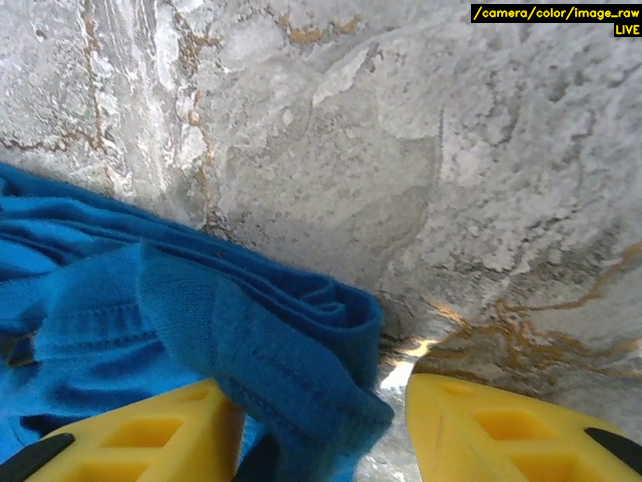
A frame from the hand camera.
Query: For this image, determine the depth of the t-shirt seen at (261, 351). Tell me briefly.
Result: Around 0.08m.
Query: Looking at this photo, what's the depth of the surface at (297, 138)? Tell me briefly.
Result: Its depth is about 0.08m.
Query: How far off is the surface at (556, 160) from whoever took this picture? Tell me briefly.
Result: I'd say 0.06m.
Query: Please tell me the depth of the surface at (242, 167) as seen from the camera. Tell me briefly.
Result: The depth is 0.09m.
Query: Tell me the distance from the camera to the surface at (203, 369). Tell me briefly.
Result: It's about 0.08m away.
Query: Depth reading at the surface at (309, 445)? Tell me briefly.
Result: I'd say 0.08m.
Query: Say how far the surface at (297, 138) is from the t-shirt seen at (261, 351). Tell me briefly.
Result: Looks like 0.04m.
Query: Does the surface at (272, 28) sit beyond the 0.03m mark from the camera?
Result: yes
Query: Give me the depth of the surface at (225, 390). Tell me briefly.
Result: About 0.08m from the camera.
